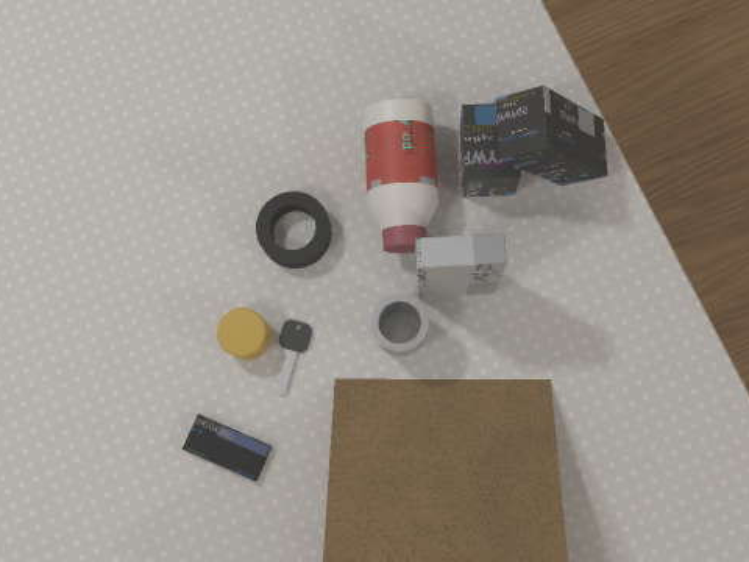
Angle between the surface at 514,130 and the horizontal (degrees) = 36
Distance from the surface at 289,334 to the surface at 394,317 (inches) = 2.9
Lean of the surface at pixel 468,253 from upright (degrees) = 90
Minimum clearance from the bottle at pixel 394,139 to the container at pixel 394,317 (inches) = 1.4
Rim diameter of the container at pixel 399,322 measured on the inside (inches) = 1.1
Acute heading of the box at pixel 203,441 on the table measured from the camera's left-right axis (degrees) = 23
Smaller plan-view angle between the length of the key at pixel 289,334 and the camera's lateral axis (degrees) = 75
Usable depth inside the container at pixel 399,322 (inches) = 1.6
